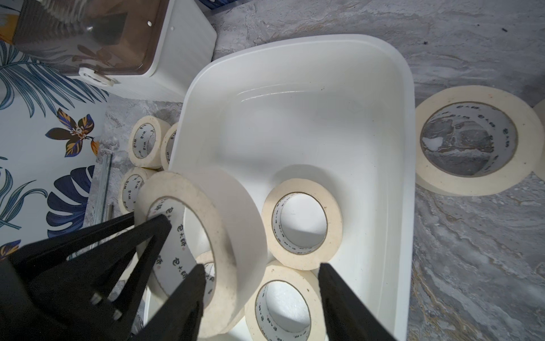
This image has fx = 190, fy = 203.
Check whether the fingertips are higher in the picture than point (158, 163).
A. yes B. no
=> B. no
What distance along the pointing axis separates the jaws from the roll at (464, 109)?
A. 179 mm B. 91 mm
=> A. 179 mm
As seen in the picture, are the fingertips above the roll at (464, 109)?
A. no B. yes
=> A. no
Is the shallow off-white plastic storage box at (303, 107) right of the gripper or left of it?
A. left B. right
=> B. right
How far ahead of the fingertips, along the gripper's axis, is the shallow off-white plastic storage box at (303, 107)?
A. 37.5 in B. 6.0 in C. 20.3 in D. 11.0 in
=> D. 11.0 in
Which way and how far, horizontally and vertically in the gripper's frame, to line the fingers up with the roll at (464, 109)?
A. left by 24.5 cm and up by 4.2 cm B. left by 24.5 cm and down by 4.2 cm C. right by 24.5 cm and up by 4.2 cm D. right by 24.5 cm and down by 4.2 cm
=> C. right by 24.5 cm and up by 4.2 cm
